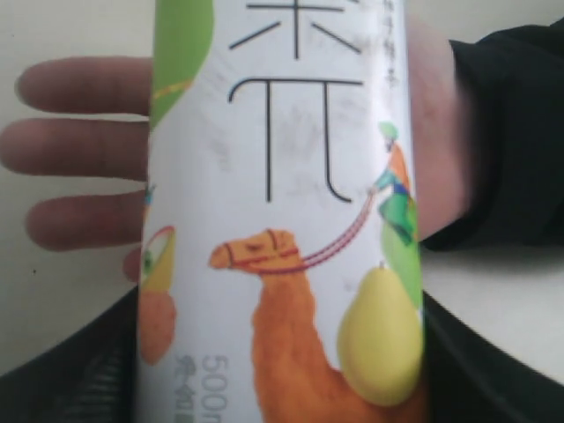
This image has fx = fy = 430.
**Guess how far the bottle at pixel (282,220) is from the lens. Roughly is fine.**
roughly 8 centimetres

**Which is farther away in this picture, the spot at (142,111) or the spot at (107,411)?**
the spot at (142,111)

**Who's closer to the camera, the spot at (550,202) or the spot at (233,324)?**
the spot at (233,324)

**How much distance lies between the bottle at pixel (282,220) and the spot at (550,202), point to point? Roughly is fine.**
roughly 14 centimetres

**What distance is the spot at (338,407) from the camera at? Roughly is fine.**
roughly 8 centimetres

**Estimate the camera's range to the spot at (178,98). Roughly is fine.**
roughly 9 centimetres

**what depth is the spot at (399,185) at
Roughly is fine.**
roughly 9 centimetres

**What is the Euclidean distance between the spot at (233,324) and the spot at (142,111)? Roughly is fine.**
roughly 10 centimetres

